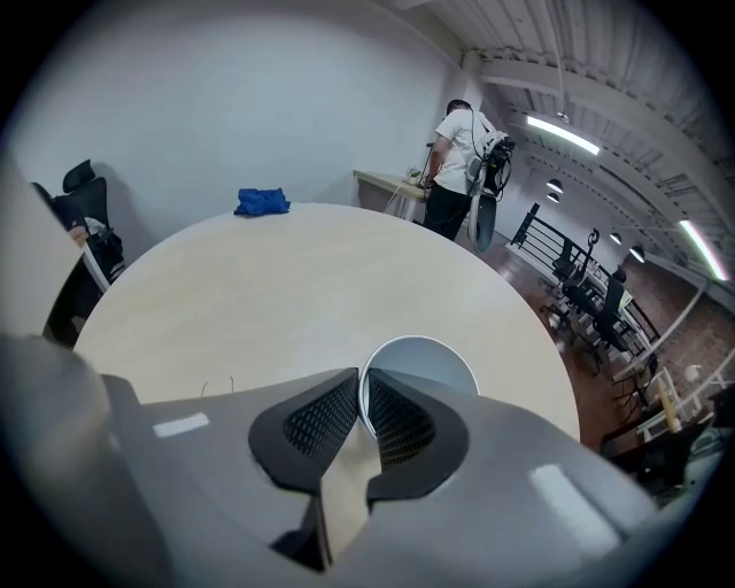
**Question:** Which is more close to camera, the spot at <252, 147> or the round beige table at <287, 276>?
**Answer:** It looks like the round beige table at <287, 276> is nearer.

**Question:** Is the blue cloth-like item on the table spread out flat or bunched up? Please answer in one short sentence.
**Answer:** The blue item is bunched up.

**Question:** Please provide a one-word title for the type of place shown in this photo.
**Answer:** Office

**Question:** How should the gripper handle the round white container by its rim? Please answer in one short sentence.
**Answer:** It should pinch the rim gently and keep the container level while lifting it.

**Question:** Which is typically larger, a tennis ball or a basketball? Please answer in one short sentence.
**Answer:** A basketball is typically larger than a tennis ball.

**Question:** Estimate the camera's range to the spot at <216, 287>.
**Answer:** 7 inches.

